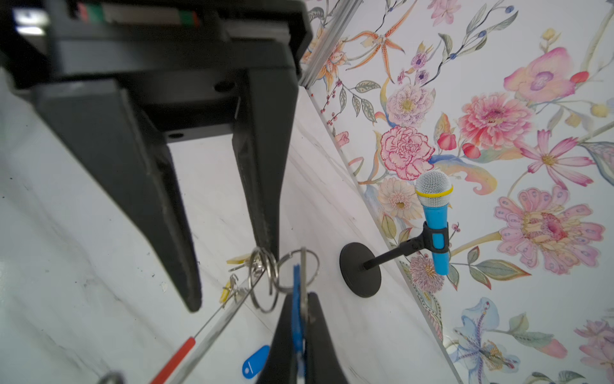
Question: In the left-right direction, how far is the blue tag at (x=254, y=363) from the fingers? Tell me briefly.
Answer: 6.3 centimetres left, approximately.

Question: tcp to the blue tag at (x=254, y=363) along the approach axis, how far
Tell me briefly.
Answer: 10.8 centimetres more.

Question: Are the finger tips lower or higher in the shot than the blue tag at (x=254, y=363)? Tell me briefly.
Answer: In the shot, the finger tips appear higher than the blue tag at (x=254, y=363).

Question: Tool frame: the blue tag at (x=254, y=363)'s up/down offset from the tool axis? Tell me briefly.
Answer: A correction of 27.7 centimetres down.

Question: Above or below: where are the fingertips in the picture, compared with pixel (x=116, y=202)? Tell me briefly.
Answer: The fingertips appear below pixel (x=116, y=202) in the picture.

